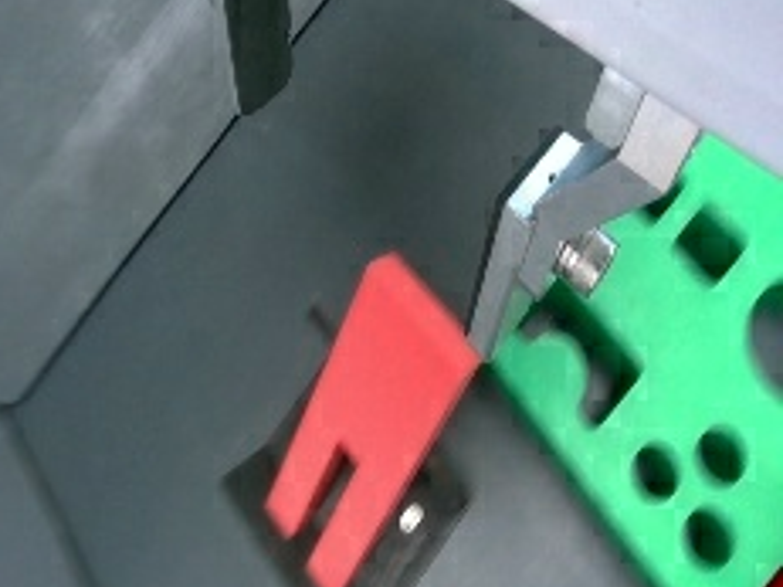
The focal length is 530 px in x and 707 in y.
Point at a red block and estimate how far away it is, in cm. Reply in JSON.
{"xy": [398, 364], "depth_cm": 26.2}
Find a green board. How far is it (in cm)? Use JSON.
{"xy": [676, 439], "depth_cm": 27.4}
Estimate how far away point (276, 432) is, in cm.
37.0
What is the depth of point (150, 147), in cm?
41.9
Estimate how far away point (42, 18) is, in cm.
38.3
